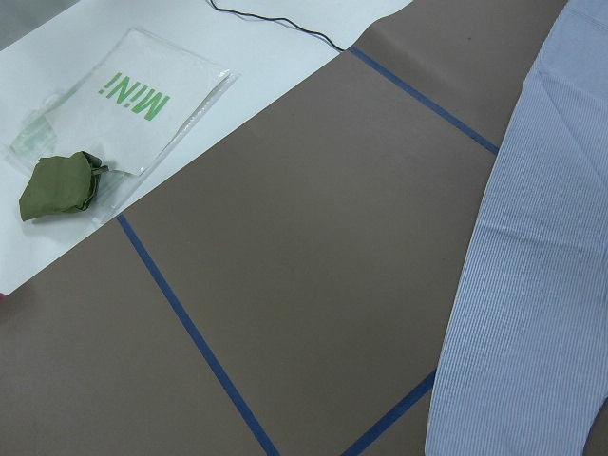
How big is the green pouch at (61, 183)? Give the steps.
Actual span ≈ 12.6 cm
Edges: (24, 191), (99, 177)
Apparent span = √((99 − 24)² + (191 − 177)²) = 76 px
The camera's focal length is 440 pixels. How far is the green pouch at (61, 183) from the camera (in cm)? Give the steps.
Distance = focal length × actual span ÷ apparent span = 440 × 12.6 ÷ 76 = 72.9 cm
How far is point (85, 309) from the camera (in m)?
0.527
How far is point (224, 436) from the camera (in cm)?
43.4
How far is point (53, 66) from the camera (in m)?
0.919
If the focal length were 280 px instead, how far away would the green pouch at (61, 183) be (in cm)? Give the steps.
Distance = focal length × actual span ÷ apparent span = 280 × 12.6 ÷ 76 = 46.4 cm
